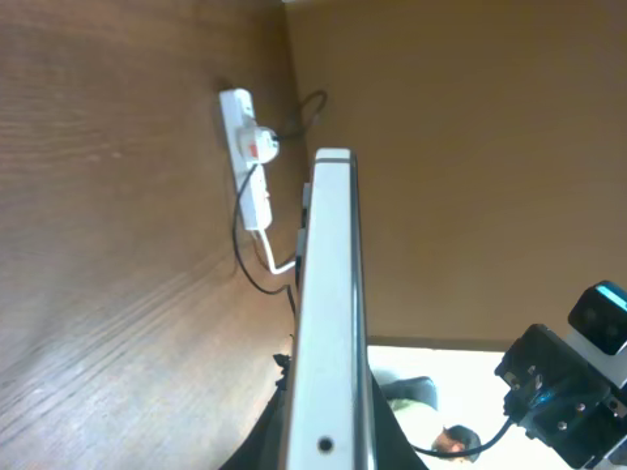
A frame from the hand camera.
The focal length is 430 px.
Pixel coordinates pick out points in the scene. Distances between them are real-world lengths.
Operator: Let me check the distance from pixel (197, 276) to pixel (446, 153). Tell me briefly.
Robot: From pixel (197, 276) to pixel (446, 153) it is 0.636 m.
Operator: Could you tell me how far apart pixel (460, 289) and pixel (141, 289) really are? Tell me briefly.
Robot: Pixel (460, 289) and pixel (141, 289) sit about 0.782 m from each other.
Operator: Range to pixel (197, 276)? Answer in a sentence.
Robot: Seen from the camera, pixel (197, 276) lies at a depth of 0.519 m.
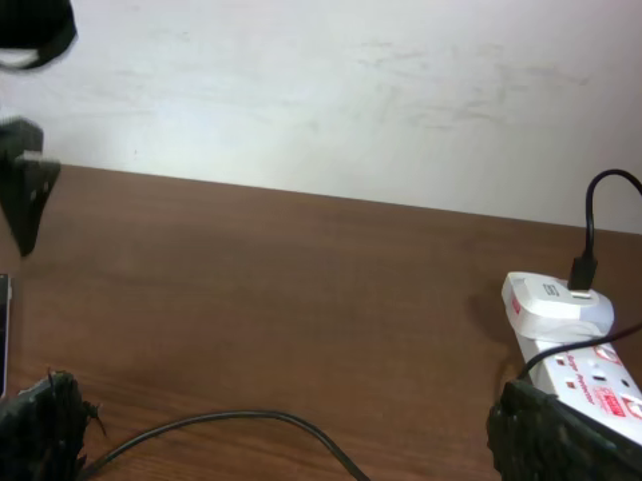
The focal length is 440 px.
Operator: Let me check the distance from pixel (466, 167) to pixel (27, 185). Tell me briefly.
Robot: From pixel (466, 167) to pixel (27, 185) it is 0.510 m.
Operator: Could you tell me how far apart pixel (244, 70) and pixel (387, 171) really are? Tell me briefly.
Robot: Pixel (244, 70) and pixel (387, 171) sit about 0.239 m from each other.
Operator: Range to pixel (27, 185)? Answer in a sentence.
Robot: Seen from the camera, pixel (27, 185) lies at a depth of 0.304 m.
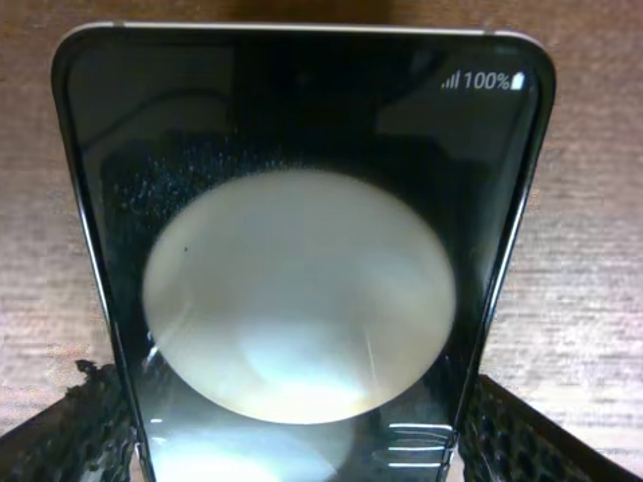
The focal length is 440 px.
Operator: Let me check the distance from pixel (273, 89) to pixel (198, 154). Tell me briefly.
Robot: From pixel (273, 89) to pixel (198, 154) it is 0.015 m.
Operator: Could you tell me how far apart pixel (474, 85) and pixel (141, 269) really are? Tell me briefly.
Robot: Pixel (474, 85) and pixel (141, 269) sit about 0.061 m from each other.
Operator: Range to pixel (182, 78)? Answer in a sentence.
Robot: Seen from the camera, pixel (182, 78) lies at a depth of 0.063 m.
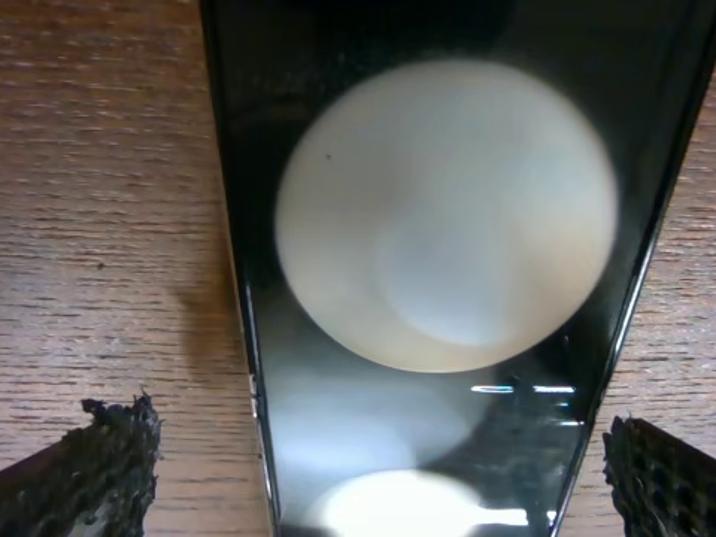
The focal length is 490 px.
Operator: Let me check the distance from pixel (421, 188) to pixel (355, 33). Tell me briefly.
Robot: From pixel (421, 188) to pixel (355, 33) it is 0.025 m.
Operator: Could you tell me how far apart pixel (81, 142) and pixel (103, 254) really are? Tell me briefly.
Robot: Pixel (81, 142) and pixel (103, 254) sit about 0.022 m from each other.
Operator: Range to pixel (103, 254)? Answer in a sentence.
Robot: Seen from the camera, pixel (103, 254) lies at a depth of 0.098 m.
